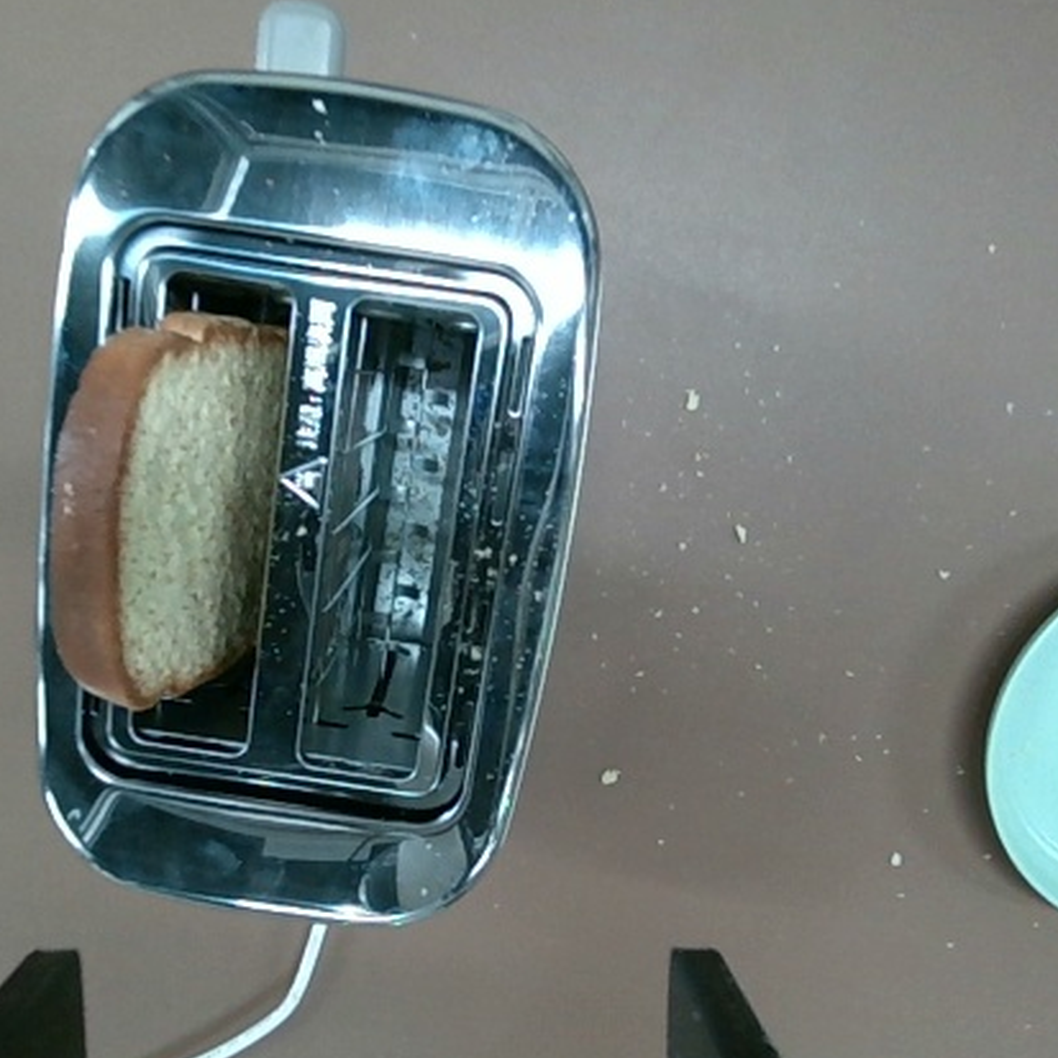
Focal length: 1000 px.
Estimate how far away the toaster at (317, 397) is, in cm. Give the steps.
Real size ≈ 24.0 cm
Endpoints: (264, 907), (351, 82)
Size in the image = √((351 − 264)² + (907 − 82)²) = 830 px
Depth = focal length × real size ÷ size in the image = 1000 × 24.0 ÷ 830 = 28.9 cm
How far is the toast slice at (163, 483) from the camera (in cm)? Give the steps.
Real size ≈ 10.6 cm
Endpoints: (136, 708), (184, 314)
Size in the image = √((184 − 136)² + (708 − 314)²) = 397 px
Depth = focal length × real size ÷ size in the image = 1000 × 10.6 ÷ 397 = 26.7 cm
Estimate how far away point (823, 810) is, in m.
0.491
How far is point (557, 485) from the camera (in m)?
0.280
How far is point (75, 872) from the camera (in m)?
0.513
